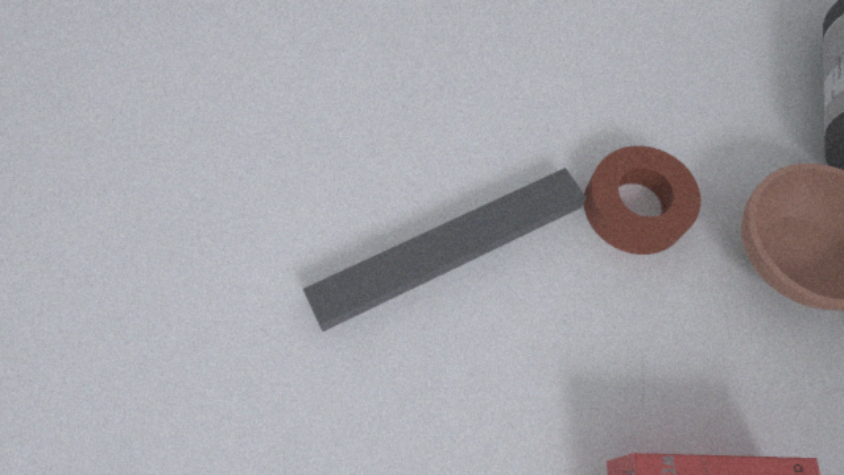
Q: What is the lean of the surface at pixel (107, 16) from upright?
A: 90 deg
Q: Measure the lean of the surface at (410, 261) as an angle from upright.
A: 90 deg
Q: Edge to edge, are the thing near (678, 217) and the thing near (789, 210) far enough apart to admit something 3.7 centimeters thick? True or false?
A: False
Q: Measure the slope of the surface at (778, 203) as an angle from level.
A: 46 deg
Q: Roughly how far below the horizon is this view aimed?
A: 66 deg
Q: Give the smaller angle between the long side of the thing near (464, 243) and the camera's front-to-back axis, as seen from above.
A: 60 deg
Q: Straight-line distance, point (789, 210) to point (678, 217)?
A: 7.4 centimeters
